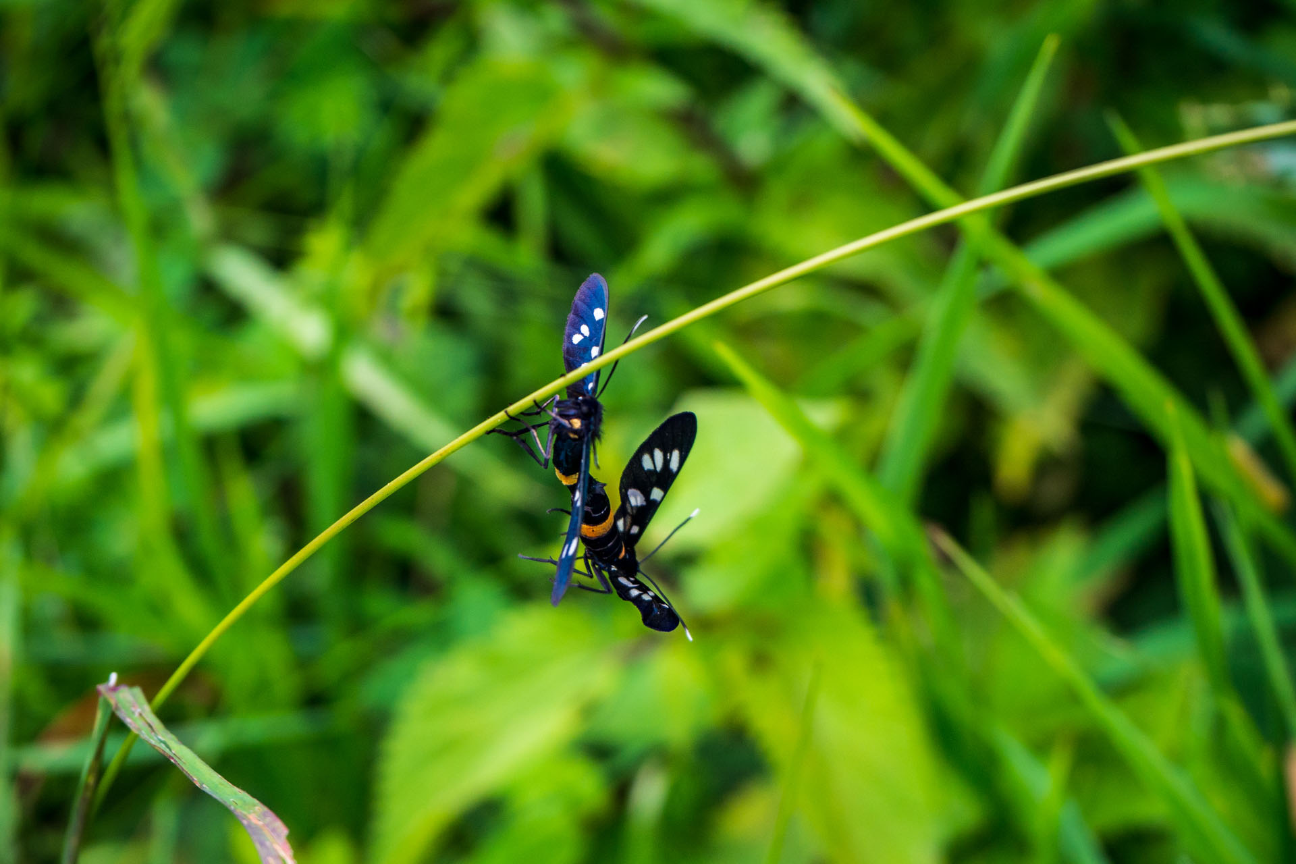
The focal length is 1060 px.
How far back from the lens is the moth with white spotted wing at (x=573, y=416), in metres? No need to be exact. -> Roughly 0.11 metres.
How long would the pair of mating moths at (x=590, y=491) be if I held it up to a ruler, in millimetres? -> around 37 millimetres
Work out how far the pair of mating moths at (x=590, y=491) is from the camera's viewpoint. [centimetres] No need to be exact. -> Around 11 centimetres.
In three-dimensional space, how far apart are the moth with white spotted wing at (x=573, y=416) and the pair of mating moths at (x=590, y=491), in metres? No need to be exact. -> Straight line: 0.01 metres.
